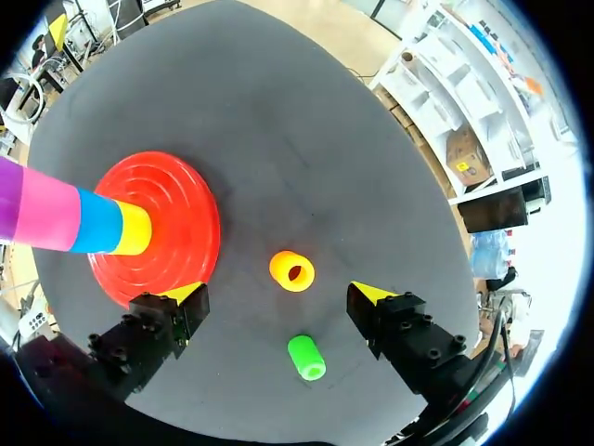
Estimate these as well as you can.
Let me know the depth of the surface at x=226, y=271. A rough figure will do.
Looks like 18 cm.
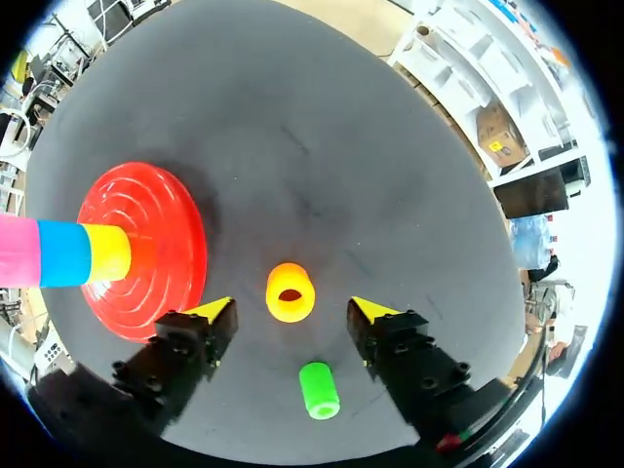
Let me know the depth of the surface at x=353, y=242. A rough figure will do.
Looks like 17 cm.
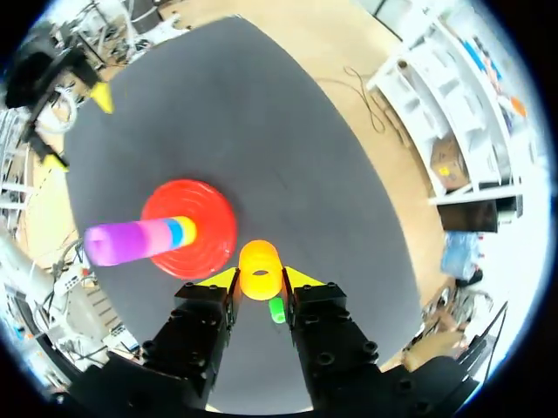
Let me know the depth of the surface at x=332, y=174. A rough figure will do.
Looks like 33 cm.
